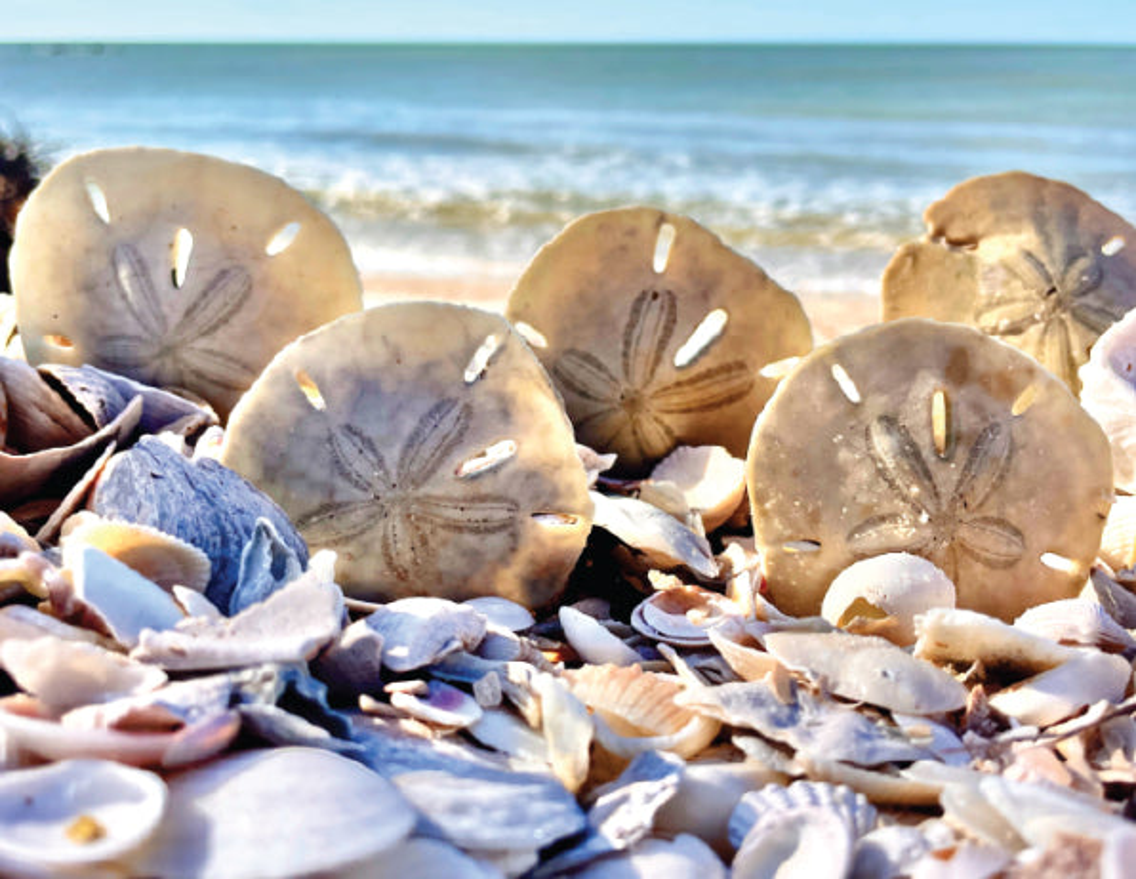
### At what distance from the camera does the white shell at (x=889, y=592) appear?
In camera coordinates, the white shell at (x=889, y=592) has a depth of 0.36 m.

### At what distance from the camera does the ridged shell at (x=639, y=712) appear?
In camera coordinates, the ridged shell at (x=639, y=712) has a depth of 0.33 m.

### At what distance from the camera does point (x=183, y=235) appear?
In camera coordinates, point (x=183, y=235) has a depth of 0.44 m.

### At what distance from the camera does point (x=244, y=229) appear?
In camera coordinates, point (x=244, y=229) has a depth of 0.44 m.

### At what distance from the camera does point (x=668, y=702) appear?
In camera coordinates, point (x=668, y=702) has a depth of 0.33 m.

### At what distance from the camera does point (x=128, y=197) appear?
In camera coordinates, point (x=128, y=197) has a depth of 0.44 m.

